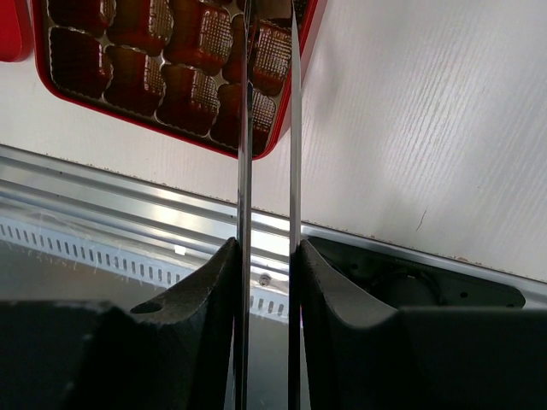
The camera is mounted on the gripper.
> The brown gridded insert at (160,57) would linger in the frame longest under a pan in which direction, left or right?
Left
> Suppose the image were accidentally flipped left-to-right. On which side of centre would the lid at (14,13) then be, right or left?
Right
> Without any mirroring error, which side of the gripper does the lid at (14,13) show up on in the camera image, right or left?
Left
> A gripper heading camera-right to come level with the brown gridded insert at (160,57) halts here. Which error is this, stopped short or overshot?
Overshot
